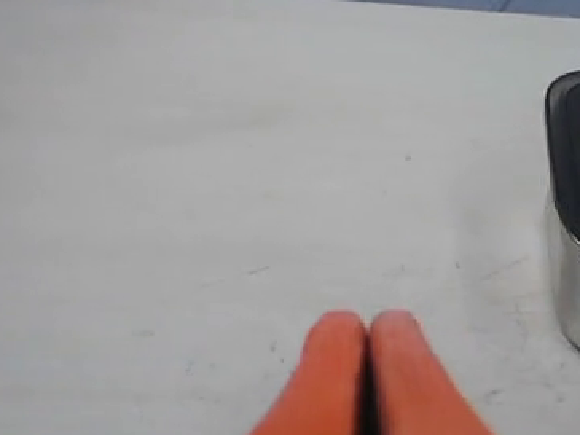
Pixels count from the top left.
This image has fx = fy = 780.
**How far from the camera would you say the surface at (x=125, y=144) is? Tell me briefly.**
Somewhere near 47.1 centimetres.

**How far from the camera would you say the surface at (x=453, y=2) is? Tell me briefly.**
Somewhere near 71.8 centimetres.

**How far from the camera would you say the surface at (x=66, y=335) is? Tell me briefly.**
Somewhere near 35.7 centimetres.

**How far from the camera would you say the surface at (x=352, y=432) is? Tell me briefly.**
Somewhere near 8.6 centimetres.

**How far from the camera would you say the surface at (x=317, y=107) is? Tell me briefly.**
Somewhere near 51.5 centimetres.

**How far from the camera would you say the surface at (x=287, y=325) is? Tell me briefly.**
Somewhere near 36.5 centimetres.

**From the camera, how far is the surface at (x=83, y=270)? Tell me briefly.**
Roughly 38.9 centimetres.

**So how far is the surface at (x=287, y=325) from the surface at (x=83, y=270)? Tell me briefly.**
approx 10.3 centimetres

